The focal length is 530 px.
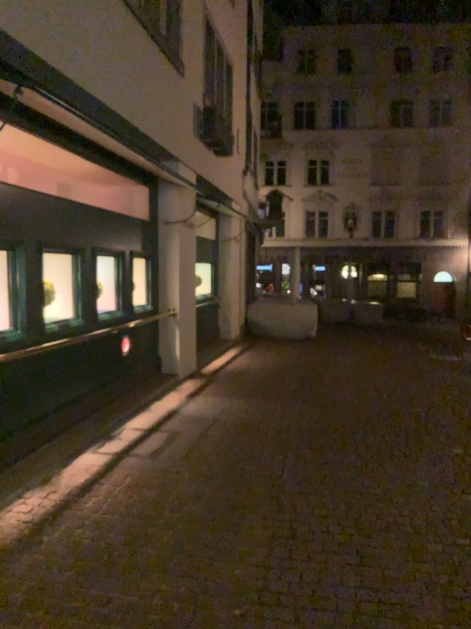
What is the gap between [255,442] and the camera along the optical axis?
15.8 feet

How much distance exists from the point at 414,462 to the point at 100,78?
429 centimetres

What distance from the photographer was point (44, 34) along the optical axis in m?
3.82

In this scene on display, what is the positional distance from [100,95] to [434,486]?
13.9 feet

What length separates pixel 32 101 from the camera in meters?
3.52

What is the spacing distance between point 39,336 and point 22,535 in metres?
1.81

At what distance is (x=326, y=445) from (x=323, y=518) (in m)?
1.44

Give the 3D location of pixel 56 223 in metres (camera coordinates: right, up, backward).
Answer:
(-1.58, 0.74, -4.67)

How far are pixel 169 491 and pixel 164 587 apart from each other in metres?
1.09

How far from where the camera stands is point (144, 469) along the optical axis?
13.4 feet

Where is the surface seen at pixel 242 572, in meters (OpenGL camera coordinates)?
(0.04, -1.41, -2.82)

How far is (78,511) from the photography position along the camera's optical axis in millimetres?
3383

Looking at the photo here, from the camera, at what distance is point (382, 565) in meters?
2.90

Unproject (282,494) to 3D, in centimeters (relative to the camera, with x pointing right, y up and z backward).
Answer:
(34, -133, -378)

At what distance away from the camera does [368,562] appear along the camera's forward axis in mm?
2924

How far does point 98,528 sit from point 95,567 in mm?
409

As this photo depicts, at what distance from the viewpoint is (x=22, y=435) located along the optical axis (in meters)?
4.18

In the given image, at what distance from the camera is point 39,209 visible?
172 inches
